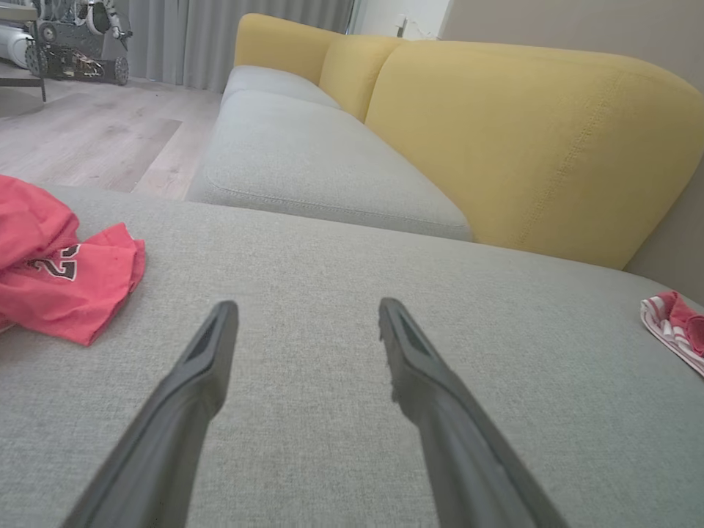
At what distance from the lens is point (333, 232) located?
44.3cm

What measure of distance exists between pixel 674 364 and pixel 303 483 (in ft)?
1.323

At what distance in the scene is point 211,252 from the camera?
323mm

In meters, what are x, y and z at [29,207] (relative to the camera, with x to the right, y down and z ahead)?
(-0.261, -0.047, 0.258)

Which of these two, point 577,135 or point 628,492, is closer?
point 628,492

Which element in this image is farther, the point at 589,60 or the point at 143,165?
the point at 143,165

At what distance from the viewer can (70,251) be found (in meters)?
0.233

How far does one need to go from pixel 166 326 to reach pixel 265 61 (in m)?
2.832

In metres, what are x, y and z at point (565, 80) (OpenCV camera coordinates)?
(0.373, -0.323, 0.680)

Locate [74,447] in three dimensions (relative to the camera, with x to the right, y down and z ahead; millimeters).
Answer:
(-136, 91, 154)

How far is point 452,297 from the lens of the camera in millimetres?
363

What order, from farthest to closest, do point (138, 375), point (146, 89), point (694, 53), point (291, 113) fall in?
1. point (146, 89)
2. point (291, 113)
3. point (694, 53)
4. point (138, 375)

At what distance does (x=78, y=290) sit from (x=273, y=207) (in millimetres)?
402

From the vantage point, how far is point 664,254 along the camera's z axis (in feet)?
2.530

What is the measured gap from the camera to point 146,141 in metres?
1.645

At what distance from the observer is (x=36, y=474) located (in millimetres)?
140

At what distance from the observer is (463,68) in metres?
0.967

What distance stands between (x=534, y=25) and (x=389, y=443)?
141.5cm

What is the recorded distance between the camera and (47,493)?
13.6 cm

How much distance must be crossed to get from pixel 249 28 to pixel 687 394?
9.735ft

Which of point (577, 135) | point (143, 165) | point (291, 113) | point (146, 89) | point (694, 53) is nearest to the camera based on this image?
point (577, 135)

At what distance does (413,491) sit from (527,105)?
29.39 inches
